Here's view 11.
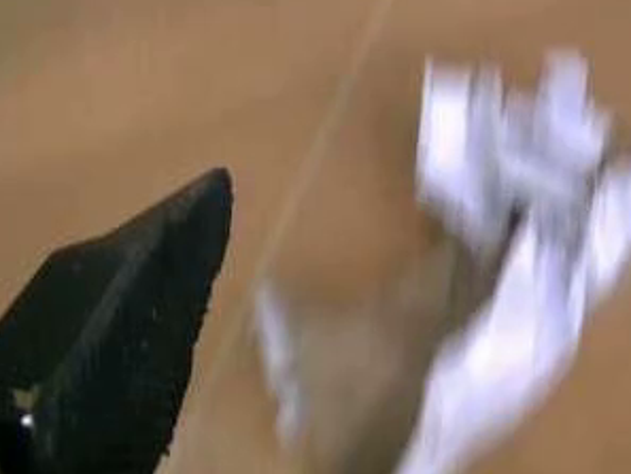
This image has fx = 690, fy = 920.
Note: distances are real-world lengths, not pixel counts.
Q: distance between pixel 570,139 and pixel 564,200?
approx 1.1 inches
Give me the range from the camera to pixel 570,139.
It's about 13.9 inches away.
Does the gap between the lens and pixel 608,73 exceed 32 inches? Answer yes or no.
No.
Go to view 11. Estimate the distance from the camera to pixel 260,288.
Roughly 14.4 inches from the viewpoint.
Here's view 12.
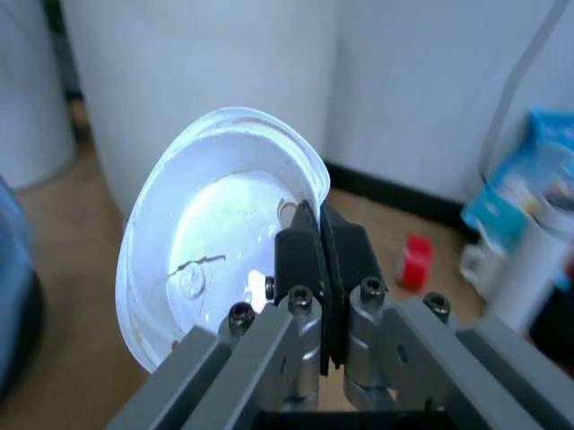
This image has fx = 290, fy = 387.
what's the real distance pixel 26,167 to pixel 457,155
I'd say 45.5 inches.
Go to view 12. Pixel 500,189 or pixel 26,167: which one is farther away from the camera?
Farther: pixel 26,167
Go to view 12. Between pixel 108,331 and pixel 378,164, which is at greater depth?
Pixel 378,164 is the more distant one.
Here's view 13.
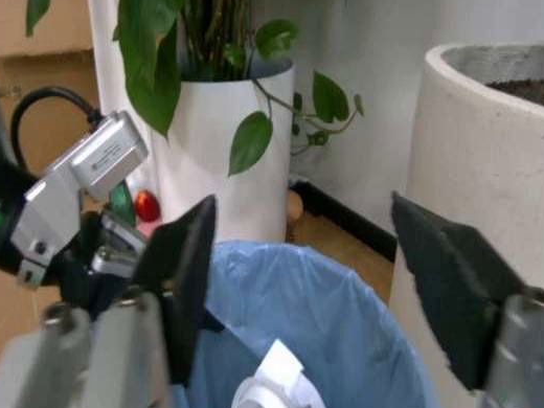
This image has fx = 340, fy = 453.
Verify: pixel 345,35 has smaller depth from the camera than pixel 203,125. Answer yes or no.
No.
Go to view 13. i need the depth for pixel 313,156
Looks like 45.8 inches.
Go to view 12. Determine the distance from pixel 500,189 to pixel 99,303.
Just about 32.5 inches.
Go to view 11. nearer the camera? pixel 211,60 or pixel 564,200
It looks like pixel 564,200 is nearer.
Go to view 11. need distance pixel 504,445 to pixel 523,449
Roughly 0.4 inches.
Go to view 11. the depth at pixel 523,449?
12.5 inches from the camera.
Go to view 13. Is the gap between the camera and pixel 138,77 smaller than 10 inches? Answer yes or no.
No.
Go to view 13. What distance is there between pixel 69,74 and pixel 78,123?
Best guess: 5.0 inches.
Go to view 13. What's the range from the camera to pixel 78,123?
46.5 inches.
